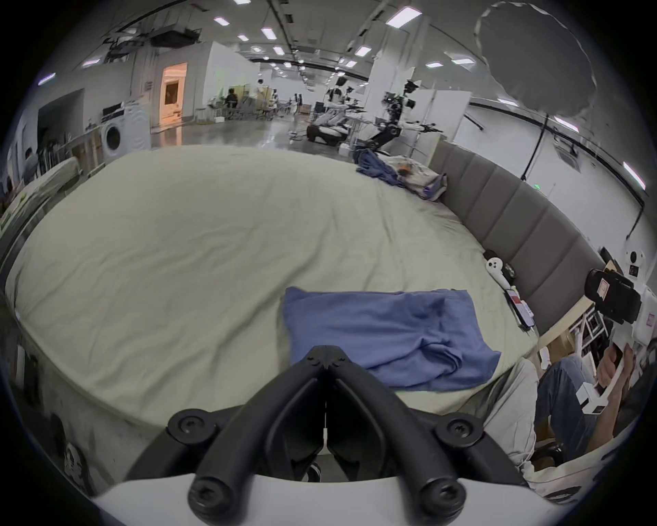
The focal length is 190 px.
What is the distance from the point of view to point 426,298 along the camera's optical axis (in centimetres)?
29.6

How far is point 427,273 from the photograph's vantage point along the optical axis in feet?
1.419

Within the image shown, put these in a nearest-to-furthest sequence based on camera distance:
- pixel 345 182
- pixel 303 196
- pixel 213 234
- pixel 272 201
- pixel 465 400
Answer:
pixel 465 400
pixel 213 234
pixel 272 201
pixel 303 196
pixel 345 182

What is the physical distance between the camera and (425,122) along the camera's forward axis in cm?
250.7

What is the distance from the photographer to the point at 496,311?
40.1 centimetres

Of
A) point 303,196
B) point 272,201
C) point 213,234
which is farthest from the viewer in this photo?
point 303,196

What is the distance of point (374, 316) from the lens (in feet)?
0.884

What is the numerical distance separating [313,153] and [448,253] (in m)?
2.976

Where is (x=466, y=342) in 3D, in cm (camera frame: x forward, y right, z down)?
(25.5, 23.0, 13.1)

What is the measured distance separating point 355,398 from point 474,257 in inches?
29.30

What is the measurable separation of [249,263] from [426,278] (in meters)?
0.381

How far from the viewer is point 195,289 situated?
0.816 ft

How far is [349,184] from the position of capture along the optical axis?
73.5 cm

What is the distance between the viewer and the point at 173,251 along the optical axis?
28.4cm

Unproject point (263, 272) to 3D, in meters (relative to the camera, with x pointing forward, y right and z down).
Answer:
(0.310, -0.107, 0.015)

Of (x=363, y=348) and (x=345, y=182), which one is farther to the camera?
(x=345, y=182)

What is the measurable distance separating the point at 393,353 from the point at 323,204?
437 mm

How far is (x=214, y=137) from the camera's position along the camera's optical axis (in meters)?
2.863

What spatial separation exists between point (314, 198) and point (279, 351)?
455 mm

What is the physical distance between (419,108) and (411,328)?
4124 millimetres

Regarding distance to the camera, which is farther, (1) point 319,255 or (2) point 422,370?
(1) point 319,255

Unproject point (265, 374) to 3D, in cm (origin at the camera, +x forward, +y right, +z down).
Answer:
(20.0, -7.5, 13.1)

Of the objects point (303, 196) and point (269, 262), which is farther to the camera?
point (303, 196)
